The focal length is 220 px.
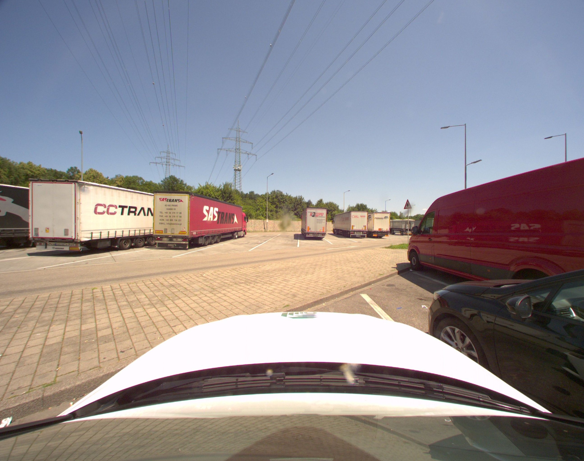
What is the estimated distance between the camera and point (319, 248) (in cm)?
1729

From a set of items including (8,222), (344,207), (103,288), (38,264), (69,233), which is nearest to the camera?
(103,288)

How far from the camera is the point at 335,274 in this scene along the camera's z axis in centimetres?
678

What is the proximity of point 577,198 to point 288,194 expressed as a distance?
59788 millimetres

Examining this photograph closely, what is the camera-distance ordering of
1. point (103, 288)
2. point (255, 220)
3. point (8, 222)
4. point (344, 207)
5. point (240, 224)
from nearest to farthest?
1. point (103, 288)
2. point (8, 222)
3. point (240, 224)
4. point (255, 220)
5. point (344, 207)

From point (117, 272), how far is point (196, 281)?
14.2 feet

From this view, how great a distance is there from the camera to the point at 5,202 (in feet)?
43.8

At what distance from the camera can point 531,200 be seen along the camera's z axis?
3.77 m

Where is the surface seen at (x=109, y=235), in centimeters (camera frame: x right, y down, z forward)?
(-1137, 37, 1331)

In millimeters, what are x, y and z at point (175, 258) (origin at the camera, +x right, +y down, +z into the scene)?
(-6434, 1556, 11620)

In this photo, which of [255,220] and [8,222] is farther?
[255,220]

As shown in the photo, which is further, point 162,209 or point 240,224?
point 240,224

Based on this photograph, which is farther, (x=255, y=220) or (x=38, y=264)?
(x=255, y=220)

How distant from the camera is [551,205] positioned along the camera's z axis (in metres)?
3.44

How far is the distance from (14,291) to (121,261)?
565 cm

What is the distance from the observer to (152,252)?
555 inches

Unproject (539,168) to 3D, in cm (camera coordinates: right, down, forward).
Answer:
(411, -101, 368)

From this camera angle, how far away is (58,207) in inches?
450

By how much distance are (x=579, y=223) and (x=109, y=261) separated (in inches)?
605

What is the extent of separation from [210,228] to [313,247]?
890cm

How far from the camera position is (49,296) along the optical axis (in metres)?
4.48

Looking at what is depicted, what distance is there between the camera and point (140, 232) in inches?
624

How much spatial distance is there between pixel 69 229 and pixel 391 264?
16.0 metres
